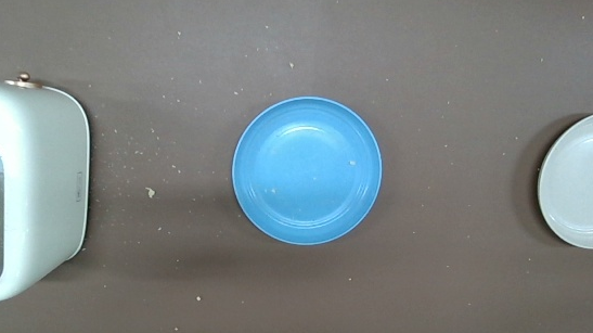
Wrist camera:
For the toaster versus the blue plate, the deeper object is the blue plate.
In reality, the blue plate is 20 cm wide.
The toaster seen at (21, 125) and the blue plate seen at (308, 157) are 34 cm apart.
